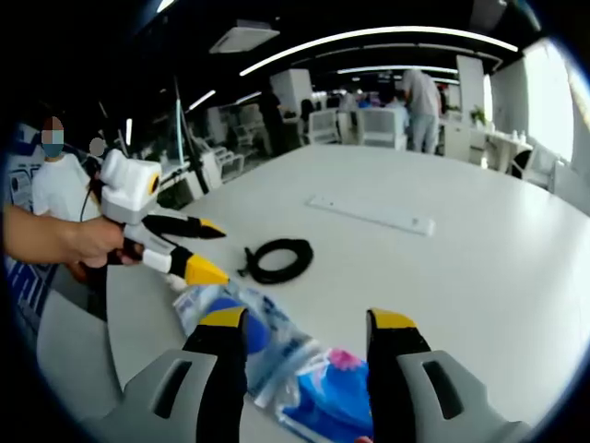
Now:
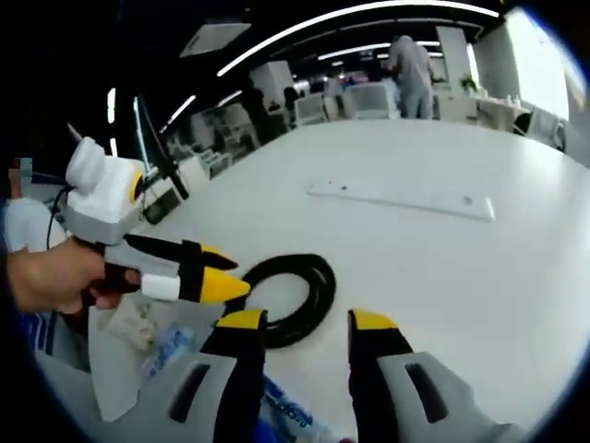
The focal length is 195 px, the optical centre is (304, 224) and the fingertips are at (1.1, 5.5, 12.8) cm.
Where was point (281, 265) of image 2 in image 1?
[281, 244]
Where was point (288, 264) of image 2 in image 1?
[283, 244]
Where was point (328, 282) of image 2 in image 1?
[308, 255]
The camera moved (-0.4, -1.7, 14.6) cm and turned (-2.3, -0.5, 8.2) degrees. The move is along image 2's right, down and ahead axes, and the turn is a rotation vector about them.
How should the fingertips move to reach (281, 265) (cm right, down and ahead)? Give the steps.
Same point in image 1: (281, 244)
Lens distortion: small
Corrected for the turn = (281, 244) rotated by (2.3, 0.5, -8.2) degrees = (285, 239)
Disparity in y = 239 - 265 = -26 px
Pixels from centre = 239 - 224 = 15 px
Depth = (focal length * move down - pixels from centre * move ahead) / disparity = (195 * (-1.7) - 15 * 14.6) / (-26) = (-331.5 - 219) / (-26) = -550.5 / (-26) = 21.2 cm
Right of the camera = (x - centre x) * depth / focal length = (281 - 304) * 21.2 / 195 = -2.5 cm
Down from the camera = (y - centre y) * depth / focal length = (265 - 224) * 21.2 / 195 = 4.5 cm
From the fingertips = (right, down, depth) - fingertips = (-2.5, 4.5, 21.2) - (1.1, 5.5, 12.8) = (-3.6, -1.0, 8.4) cm
Between the fingers? no
